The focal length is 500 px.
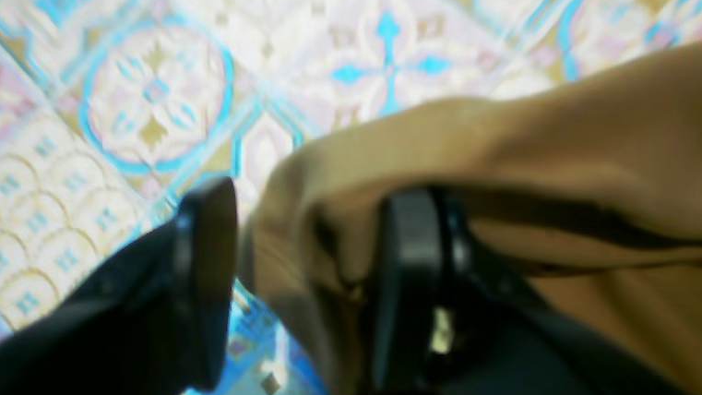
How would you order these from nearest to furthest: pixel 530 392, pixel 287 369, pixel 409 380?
pixel 530 392, pixel 409 380, pixel 287 369

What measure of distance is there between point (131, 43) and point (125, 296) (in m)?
0.24

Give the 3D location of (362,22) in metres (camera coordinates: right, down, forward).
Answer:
(0.005, -0.090, 0.269)

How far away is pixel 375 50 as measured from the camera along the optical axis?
264 mm

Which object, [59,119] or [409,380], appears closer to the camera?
[409,380]

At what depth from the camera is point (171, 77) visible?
27.2 cm

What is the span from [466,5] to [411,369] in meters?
0.22

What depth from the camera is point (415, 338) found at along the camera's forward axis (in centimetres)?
9.1

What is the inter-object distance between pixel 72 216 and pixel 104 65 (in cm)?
8.8

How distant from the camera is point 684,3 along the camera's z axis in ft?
0.82

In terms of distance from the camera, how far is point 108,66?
0.28 metres

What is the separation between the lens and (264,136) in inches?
10.09

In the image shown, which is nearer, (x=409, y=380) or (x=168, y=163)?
(x=409, y=380)

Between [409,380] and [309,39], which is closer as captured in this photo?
[409,380]

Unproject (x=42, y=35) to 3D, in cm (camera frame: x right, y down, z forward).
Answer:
(-18.1, -9.5, 29.0)

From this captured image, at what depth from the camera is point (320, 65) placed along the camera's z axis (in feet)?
0.87

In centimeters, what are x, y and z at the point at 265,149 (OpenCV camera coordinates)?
(-4.4, -2.4, 25.4)

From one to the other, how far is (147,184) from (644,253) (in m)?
0.23

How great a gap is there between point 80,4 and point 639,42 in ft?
0.98

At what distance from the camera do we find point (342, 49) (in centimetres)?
26.6

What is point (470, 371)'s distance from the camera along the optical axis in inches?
3.51

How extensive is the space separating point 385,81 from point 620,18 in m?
0.11

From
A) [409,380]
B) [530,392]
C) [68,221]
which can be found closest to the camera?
[530,392]
